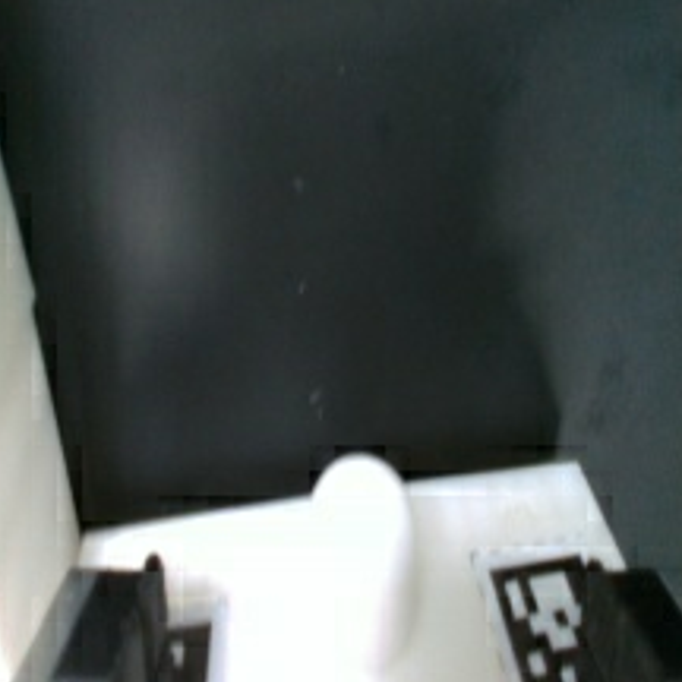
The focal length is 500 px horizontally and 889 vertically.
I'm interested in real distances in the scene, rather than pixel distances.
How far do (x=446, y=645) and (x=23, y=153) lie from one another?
9.1 cm

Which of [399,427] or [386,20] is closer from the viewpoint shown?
[386,20]

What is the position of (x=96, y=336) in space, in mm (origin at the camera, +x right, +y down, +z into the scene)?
(-49, -1, 101)

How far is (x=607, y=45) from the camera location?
9.8 cm

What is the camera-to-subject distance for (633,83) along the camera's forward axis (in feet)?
0.332

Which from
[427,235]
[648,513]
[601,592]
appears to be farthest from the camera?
[648,513]

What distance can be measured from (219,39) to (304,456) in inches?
2.17

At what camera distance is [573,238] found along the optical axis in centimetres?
11.0

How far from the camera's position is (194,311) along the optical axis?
10.2 cm

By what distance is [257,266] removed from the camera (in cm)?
10.1

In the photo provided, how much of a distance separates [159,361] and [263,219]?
0.093 feet

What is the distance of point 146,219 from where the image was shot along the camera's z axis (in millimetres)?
95

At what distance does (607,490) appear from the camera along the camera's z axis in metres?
0.134

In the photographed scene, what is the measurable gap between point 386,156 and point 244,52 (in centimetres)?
2.9

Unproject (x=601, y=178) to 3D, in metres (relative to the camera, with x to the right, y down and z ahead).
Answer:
(0.055, -0.019, 0.107)

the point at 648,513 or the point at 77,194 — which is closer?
the point at 77,194

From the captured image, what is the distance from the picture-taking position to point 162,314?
0.333 ft
